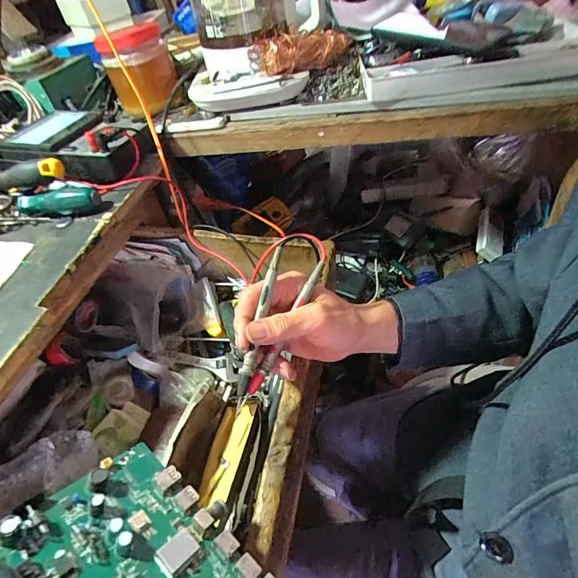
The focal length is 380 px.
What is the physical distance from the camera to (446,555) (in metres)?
0.399

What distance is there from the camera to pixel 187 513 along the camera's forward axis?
0.909 feet

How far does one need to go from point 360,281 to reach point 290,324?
479 mm

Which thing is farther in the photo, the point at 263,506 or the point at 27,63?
the point at 27,63

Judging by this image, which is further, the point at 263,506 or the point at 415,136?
the point at 415,136

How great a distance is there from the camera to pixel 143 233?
0.546m

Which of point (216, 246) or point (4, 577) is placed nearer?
point (4, 577)

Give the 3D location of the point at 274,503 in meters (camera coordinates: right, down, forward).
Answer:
(-0.012, 0.170, 0.304)

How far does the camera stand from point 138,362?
0.476 metres

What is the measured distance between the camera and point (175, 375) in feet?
1.523

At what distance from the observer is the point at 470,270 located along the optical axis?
1.367 feet

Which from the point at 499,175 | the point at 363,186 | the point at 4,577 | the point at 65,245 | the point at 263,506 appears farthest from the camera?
the point at 363,186

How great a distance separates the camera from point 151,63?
55.1cm

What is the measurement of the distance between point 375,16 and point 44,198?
20.96 inches

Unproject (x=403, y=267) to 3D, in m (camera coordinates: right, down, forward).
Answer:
(0.236, -0.045, 0.792)

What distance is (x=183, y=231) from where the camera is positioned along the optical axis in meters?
0.536

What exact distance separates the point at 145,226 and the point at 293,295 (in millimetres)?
311

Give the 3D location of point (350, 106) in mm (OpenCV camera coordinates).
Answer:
(78, -234, 491)

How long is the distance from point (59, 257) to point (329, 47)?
43.0cm

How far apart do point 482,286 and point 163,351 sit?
38.6 centimetres

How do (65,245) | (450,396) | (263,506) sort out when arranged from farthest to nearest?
(450,396) > (65,245) > (263,506)

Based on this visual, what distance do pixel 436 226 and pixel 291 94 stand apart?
0.393 m

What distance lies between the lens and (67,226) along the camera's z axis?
0.440m
